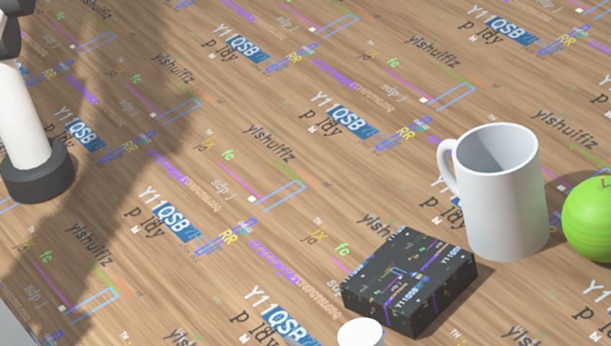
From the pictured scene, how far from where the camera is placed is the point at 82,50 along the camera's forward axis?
162.6 cm

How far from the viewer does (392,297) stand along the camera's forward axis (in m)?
1.148

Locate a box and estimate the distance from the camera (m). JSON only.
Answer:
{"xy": [408, 281], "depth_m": 1.158}

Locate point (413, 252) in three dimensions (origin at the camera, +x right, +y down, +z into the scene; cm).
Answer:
(9.0, 6.7, 118.5)

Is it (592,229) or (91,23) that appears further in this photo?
(91,23)

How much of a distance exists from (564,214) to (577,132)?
178 millimetres

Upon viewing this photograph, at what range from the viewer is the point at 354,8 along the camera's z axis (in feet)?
5.155

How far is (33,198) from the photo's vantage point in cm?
139.8

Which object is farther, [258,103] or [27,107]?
[258,103]

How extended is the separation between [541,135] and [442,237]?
160 mm

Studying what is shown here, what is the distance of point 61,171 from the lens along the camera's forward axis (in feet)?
4.589

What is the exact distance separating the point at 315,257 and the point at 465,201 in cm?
15.3

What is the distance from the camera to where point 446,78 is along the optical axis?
1425 mm

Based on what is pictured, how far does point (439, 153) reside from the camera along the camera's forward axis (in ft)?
4.005

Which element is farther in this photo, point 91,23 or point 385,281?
point 91,23

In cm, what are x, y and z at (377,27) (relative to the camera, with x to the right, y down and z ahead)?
(7.8, -15.7, 152.9)

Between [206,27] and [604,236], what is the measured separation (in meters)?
0.636

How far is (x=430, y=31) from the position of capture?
1.501 metres
